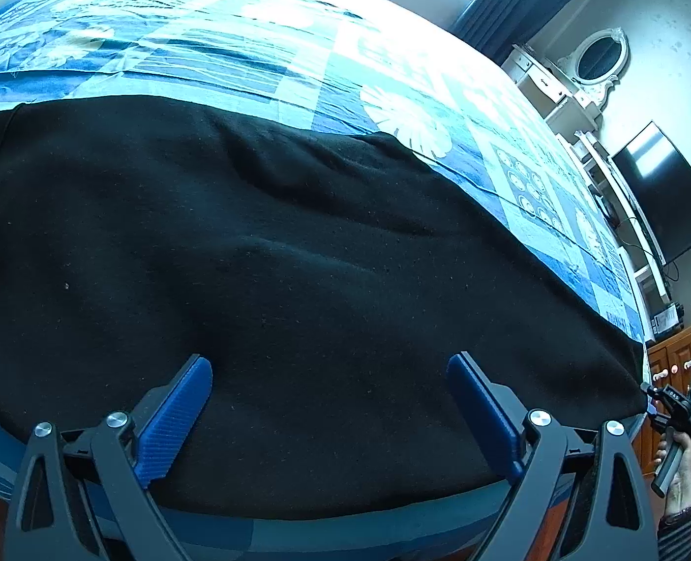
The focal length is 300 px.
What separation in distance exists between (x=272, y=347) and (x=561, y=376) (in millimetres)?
227

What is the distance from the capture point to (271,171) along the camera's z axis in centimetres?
15.4

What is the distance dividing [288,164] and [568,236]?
17.68 inches

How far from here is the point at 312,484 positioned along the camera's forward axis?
0.097 meters

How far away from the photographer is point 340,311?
0.450 ft

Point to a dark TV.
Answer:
[665,196]

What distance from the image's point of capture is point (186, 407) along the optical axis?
0.271ft

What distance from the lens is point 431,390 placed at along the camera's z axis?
0.460 ft

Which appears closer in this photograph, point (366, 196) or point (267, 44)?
point (366, 196)

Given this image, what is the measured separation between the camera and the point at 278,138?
162 millimetres

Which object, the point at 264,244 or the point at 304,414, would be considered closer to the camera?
the point at 304,414

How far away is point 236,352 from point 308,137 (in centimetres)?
13.8

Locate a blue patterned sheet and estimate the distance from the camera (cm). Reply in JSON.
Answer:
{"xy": [243, 53], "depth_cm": 24.0}

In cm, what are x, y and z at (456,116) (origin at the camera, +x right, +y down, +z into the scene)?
(16.7, -24.0, 38.2)

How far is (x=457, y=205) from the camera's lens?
0.216 meters

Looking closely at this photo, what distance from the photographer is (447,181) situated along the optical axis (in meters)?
0.223

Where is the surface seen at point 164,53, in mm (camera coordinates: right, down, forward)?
(-178, -227, 198)

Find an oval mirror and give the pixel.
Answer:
(597, 57)

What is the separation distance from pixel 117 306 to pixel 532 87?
2775 mm
